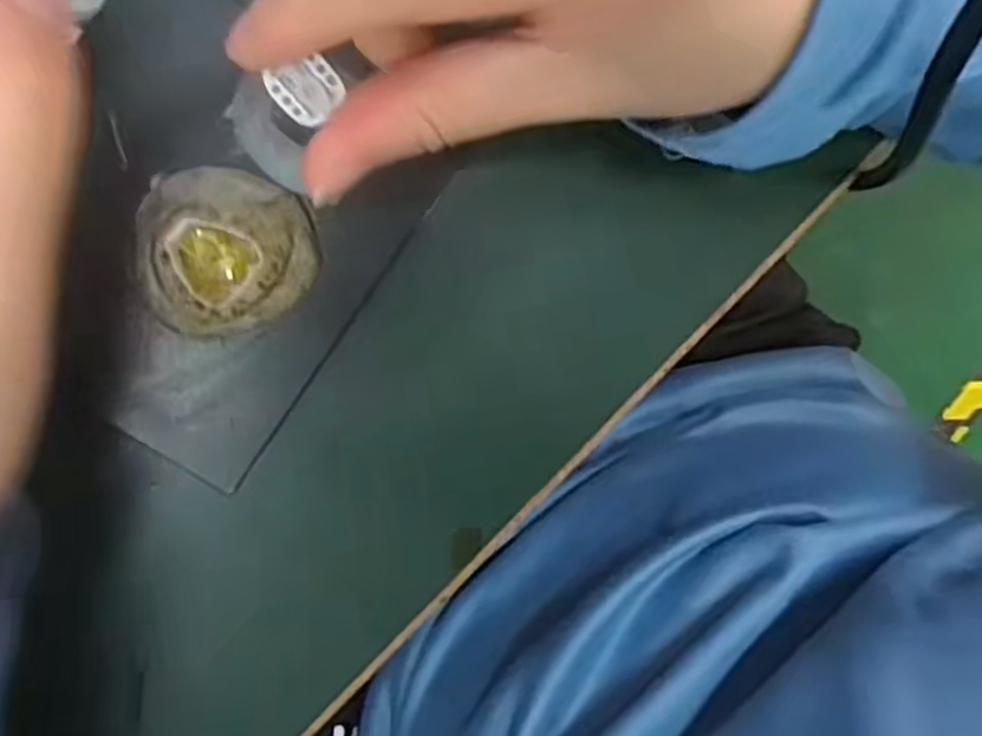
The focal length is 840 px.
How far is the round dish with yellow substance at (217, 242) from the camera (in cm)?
20.2
